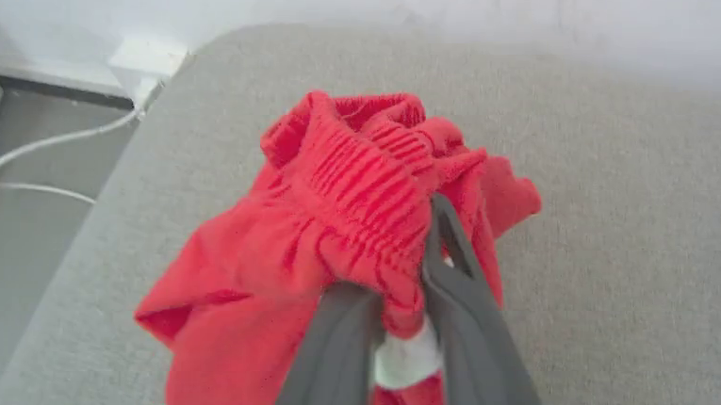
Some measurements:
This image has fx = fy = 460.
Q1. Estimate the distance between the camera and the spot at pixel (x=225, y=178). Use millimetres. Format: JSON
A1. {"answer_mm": 294}

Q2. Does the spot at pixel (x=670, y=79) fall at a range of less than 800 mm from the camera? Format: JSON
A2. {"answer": true}

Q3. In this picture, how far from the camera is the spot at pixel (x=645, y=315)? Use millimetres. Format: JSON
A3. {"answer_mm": 234}

